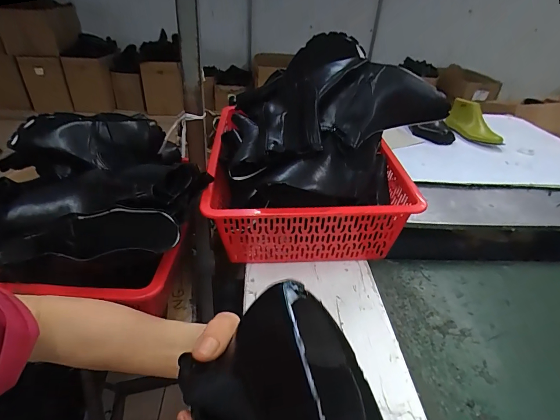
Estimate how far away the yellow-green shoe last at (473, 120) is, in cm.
117.9
